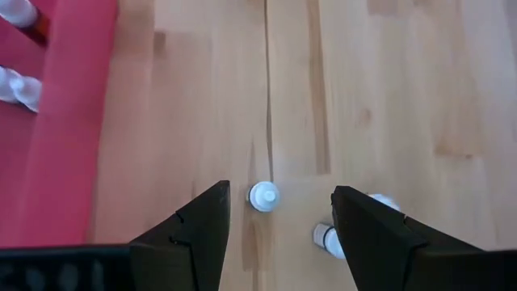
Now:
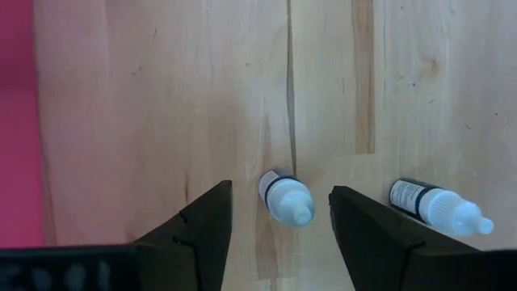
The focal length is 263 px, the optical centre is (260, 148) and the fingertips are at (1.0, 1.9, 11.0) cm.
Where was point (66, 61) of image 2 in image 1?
[122, 106]
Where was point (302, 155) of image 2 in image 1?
[278, 174]
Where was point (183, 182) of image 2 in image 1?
[190, 189]
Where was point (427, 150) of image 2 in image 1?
[369, 172]
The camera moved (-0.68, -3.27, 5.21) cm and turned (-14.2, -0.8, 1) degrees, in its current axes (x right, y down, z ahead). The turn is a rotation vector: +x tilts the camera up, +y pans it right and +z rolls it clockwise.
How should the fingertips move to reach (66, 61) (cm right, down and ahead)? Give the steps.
In image 1: (122, 106)
Lens distortion: small
With the camera's turn undone = (122, 106) rotated by (14.2, 0.8, -1) degrees = (115, 38)
Disparity in x = 115 - 66 = 49 px
Pixels from centre = 115 - 260 = -145 px
Depth = (focal length * move right - pixels from centre * move ahead) / disparity = (263 * (-0.68) - (-145) * 5.21) / 49 = (-178.84 - (-755.45)) / 49 = 576.61 / 49 = 11.8 cm
Right of the camera: about -8.9 cm
Down from the camera: about -3.9 cm
Offset = (right, down, depth) - fingertips = (-8.9, -3.9, 11.8) - (1.0, 1.9, 11.0) = (-9.9, -5.8, 0.8) cm
Between the fingers? no
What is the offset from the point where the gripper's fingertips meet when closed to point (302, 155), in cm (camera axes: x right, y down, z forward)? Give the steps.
In image 1: (278, 174)
Lens distortion: small
With the camera's turn undone = (278, 174) rotated by (14.2, 0.8, -1) degrees = (282, 108)
Disparity in y = 108 - 155 = -47 px
Pixels from centre = 108 - 148 = -40 px
Depth = (focal length * move down - pixels from centre * move ahead) / disparity = (263 * (-3.27) - (-40) * 5.21) / (-47) = (-860.01 - (-208.4)) / (-47) = -651.61 / (-47) = 13.9 cm
Right of the camera = (x - centre x) * depth / focal length = (302 - 260) * 13.9 / 263 = 2.2 cm
Down from the camera = (y - centre y) * depth / focal length = (155 - 148) * 13.9 / 263 = 0.4 cm
Offset = (right, down, depth) - fingertips = (2.2, 0.4, 13.9) - (1.0, 1.9, 11.0) = (1.2, -1.5, 2.9) cm
Between the fingers? no
